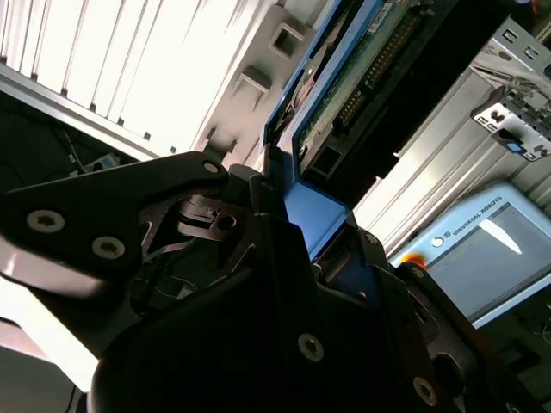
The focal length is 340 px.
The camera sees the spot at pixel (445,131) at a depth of 0.461 metres.
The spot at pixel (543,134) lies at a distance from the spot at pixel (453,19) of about 0.298 metres.
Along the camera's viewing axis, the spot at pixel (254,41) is 0.409 metres out.
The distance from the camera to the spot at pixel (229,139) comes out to 0.469 metres.
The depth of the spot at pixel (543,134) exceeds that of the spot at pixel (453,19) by 0.218 metres.
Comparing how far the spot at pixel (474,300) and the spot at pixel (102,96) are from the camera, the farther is the spot at pixel (474,300).
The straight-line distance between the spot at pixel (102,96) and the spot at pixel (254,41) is 0.218 metres.
